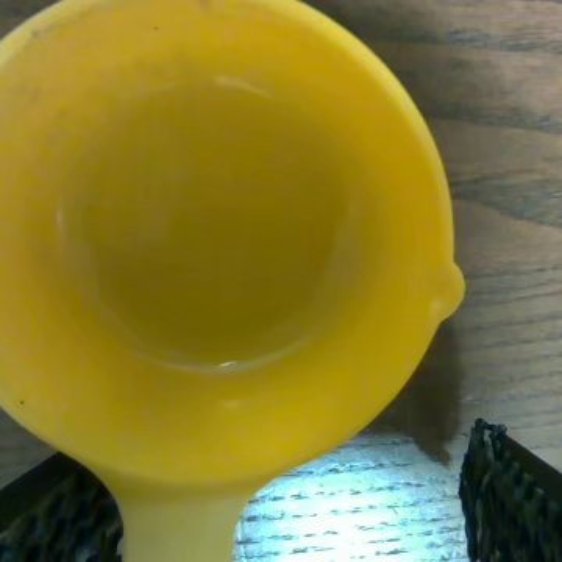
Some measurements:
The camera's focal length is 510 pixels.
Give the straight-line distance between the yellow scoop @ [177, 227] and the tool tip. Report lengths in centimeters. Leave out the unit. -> 4.9
